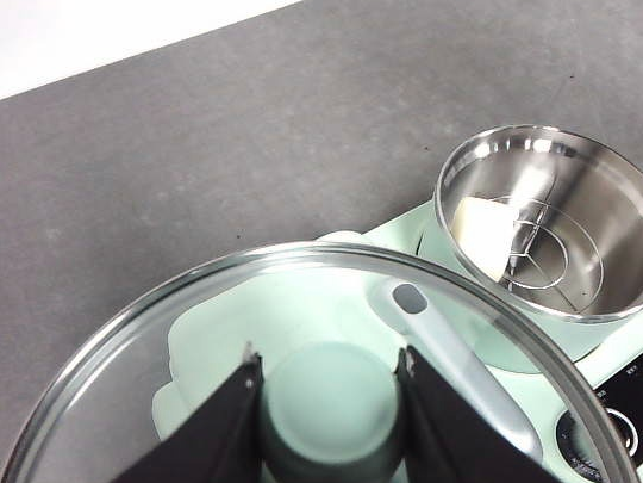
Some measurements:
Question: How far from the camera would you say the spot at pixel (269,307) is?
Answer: Approximately 18.7 centimeters.

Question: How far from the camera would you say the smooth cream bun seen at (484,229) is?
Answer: Approximately 38.3 centimeters.

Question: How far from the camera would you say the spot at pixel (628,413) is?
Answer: Approximately 36.9 centimeters.

